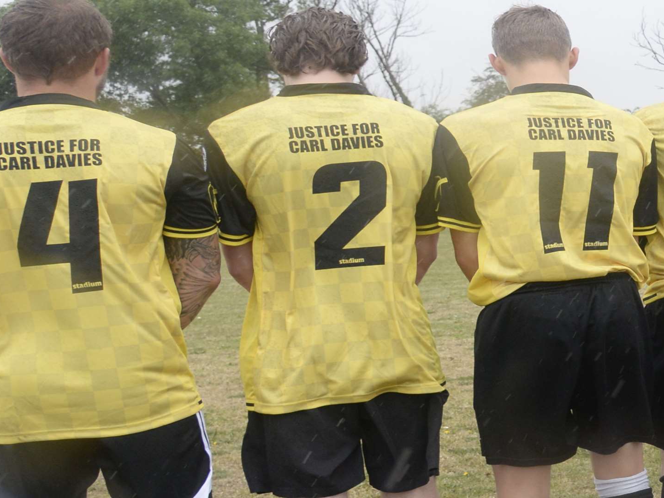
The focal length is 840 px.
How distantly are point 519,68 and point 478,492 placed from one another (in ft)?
9.19

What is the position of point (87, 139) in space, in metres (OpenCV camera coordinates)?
(-0.76, -0.34, 2.66)

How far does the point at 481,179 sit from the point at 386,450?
1.08m

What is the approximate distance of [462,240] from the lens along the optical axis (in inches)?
131

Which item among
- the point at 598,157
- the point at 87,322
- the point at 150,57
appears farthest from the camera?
the point at 150,57

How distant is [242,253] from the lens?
3197mm

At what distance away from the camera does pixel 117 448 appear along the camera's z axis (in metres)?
2.69

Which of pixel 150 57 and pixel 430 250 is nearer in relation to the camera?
pixel 430 250

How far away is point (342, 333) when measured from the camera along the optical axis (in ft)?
9.93

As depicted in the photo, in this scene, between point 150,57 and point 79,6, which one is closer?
point 79,6

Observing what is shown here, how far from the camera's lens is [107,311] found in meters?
2.67

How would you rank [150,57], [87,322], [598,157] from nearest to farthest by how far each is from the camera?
[87,322]
[598,157]
[150,57]

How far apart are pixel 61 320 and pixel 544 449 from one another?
1.79 meters

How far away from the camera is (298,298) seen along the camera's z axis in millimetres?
3043

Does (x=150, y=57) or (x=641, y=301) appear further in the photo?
(x=150, y=57)

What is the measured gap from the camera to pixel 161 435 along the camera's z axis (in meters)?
2.72

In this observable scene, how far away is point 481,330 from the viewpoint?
10.6 feet

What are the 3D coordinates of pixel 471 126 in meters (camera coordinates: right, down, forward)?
(0.54, -0.47, 3.19)

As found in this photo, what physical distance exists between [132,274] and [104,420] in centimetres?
47

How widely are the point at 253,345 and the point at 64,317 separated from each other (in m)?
0.75

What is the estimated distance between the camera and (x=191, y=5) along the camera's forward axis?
45.3m

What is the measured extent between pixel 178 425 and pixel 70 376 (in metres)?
0.38

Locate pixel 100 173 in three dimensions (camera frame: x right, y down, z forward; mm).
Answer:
(-719, -235, 2648)
